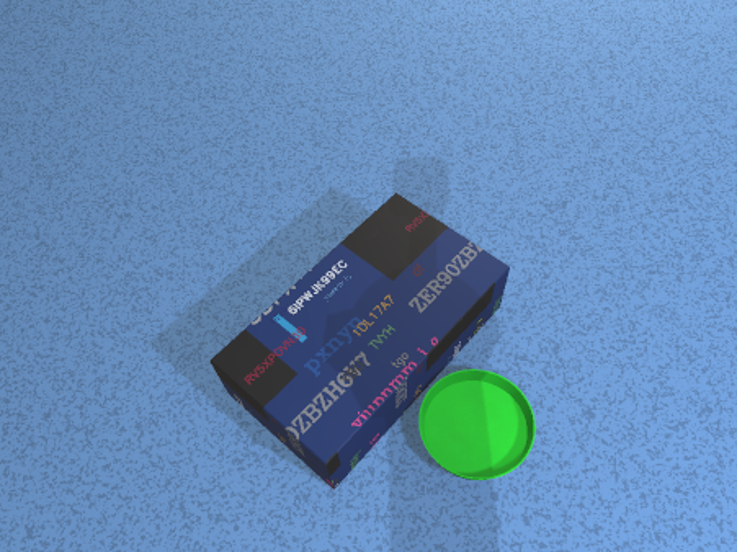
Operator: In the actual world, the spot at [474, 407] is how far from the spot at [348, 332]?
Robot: 10.2 centimeters
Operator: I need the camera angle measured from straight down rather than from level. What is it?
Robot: 34°
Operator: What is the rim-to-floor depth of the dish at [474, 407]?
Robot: 1.0 centimeters
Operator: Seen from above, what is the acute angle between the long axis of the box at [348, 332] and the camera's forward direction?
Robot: 46°
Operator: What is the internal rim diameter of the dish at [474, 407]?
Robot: 7.3 centimeters
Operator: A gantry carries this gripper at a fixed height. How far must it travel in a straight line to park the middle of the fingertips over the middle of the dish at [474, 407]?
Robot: 15.4 centimeters
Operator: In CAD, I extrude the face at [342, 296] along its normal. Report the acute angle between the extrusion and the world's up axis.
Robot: 0°
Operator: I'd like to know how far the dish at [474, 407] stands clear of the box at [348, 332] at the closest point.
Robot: 0.6 centimeters
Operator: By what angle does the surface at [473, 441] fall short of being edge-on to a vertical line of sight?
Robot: 90°
